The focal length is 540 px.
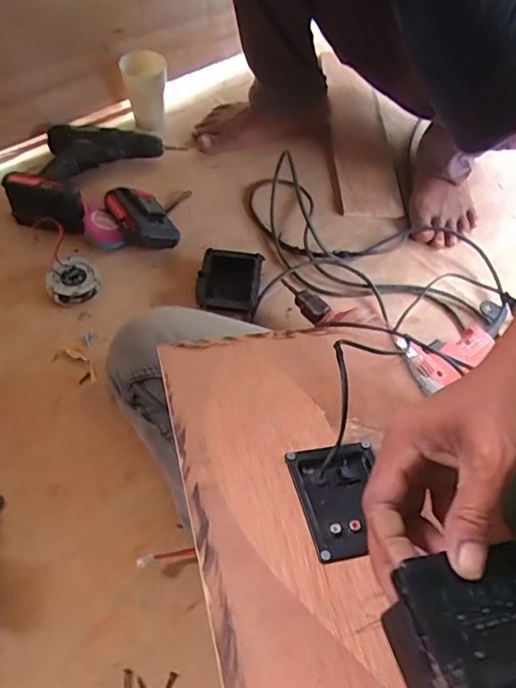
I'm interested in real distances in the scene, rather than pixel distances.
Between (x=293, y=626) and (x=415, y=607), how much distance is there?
0.102 meters

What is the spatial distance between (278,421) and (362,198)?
51.9 cm

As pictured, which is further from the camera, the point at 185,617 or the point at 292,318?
the point at 292,318

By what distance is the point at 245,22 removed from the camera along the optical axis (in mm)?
731

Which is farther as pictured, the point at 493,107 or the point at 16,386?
the point at 16,386

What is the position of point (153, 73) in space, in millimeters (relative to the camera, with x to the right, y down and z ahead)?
(-168, -433, 868)

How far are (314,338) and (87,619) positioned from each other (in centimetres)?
35.4

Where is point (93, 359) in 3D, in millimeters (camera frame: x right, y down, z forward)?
(-209, 20, 689)

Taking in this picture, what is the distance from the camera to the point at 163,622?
0.534 metres

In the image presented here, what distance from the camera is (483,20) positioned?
395 mm

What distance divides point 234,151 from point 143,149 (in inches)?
5.91

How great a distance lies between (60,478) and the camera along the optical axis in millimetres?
602

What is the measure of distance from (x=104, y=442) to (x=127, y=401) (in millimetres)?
108

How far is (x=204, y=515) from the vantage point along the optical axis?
40.2cm

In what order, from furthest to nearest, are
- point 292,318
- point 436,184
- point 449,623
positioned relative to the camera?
point 436,184 → point 292,318 → point 449,623

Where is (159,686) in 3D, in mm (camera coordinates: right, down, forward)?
(-90, 313, 496)

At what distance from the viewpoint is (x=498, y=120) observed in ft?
1.472

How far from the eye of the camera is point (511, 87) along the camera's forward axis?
1.410ft

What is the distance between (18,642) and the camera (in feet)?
1.651

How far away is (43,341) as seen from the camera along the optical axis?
0.691m

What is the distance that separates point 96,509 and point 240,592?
0.270 meters

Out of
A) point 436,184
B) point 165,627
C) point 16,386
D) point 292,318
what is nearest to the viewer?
point 165,627
